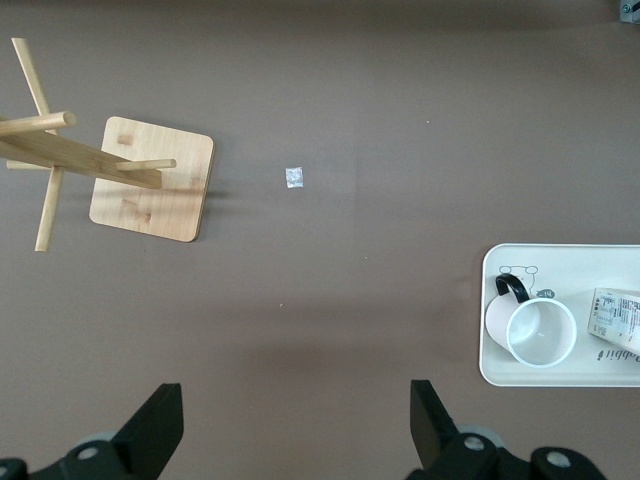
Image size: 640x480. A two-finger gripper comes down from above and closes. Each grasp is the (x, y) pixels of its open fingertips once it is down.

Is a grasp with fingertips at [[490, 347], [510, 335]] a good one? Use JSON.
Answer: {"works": true}

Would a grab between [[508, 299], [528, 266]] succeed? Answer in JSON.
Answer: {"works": false, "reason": "finger_hits_object"}

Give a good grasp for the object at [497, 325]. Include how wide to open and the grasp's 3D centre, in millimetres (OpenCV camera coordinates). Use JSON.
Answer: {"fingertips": [[534, 317], [556, 284]], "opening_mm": 54, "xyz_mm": [307, 78, 531]}

